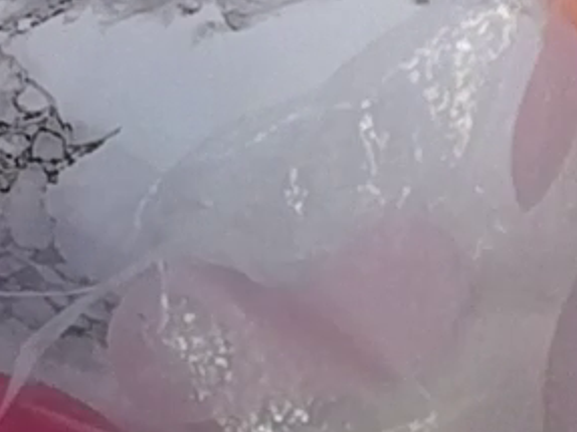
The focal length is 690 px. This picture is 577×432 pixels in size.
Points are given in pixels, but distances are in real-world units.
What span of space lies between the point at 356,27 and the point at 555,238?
6.7 centimetres

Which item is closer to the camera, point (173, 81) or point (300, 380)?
point (300, 380)

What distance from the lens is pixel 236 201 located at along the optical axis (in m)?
0.15

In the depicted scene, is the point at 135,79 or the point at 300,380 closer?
the point at 300,380

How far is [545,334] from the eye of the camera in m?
0.11

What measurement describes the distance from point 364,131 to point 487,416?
62 mm

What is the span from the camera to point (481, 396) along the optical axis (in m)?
0.12

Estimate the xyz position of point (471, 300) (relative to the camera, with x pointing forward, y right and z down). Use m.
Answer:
(0.123, 0.033, 0.015)

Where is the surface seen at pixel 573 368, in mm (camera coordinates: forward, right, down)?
(107, 48, 24)

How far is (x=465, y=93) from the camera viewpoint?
137mm

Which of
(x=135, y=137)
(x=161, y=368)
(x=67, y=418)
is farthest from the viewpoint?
(x=135, y=137)

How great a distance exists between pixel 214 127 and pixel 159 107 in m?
0.02

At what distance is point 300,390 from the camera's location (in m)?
0.13

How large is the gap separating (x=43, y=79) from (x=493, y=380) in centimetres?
14.4

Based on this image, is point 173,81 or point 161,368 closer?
point 161,368

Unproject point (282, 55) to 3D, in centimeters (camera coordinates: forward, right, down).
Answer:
(15.9, -0.1, -3.7)

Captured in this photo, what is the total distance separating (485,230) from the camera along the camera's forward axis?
126mm

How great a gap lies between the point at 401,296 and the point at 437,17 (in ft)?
0.21

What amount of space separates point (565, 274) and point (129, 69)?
0.388 feet

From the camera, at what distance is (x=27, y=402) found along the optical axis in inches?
4.42

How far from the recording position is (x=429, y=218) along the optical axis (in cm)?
13.1

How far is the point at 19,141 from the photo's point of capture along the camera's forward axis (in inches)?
7.21

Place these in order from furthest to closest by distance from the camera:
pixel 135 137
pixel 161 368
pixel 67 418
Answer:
pixel 135 137 → pixel 161 368 → pixel 67 418
